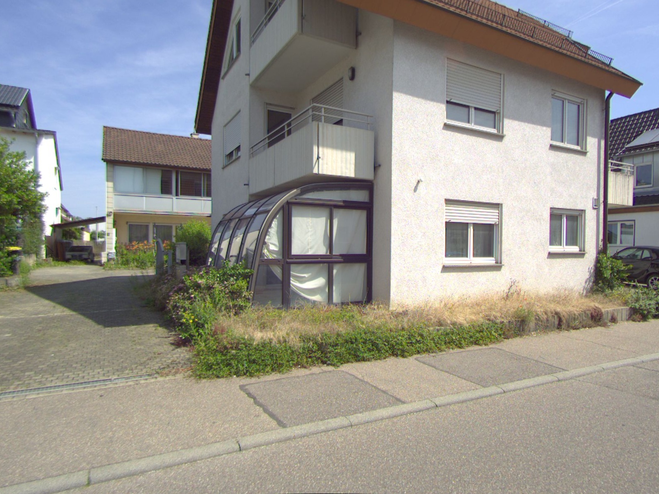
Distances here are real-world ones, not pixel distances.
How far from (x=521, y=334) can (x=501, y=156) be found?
381 centimetres

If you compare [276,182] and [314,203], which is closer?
[314,203]

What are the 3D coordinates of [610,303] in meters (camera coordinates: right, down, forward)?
(6.13, 1.18, 8.87)

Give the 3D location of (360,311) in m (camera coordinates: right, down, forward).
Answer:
(0.52, 1.06, 6.88)

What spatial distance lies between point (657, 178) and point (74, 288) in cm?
2584

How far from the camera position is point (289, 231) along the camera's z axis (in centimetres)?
718

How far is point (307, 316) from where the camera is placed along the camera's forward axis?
6.26 m

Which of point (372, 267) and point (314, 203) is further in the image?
point (372, 267)

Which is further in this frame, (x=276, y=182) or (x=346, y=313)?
(x=276, y=182)

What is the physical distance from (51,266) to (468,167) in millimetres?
17541

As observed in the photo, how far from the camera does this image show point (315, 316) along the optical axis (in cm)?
616

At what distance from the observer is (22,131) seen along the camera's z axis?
21935 mm

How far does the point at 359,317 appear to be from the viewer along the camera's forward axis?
20.7 feet

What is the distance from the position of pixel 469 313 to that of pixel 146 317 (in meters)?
5.62

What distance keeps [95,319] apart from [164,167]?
2017 centimetres

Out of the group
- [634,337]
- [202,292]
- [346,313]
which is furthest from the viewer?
[634,337]

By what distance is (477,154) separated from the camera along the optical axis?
8520mm

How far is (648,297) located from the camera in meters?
9.40

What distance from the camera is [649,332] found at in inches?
300

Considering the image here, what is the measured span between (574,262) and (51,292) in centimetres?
1289

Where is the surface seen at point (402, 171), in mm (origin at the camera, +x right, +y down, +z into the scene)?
(1354, -1343, 7537)

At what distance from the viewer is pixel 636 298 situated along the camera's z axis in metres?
9.24

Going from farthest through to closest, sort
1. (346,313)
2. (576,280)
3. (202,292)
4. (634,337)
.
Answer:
(576,280)
(634,337)
(346,313)
(202,292)
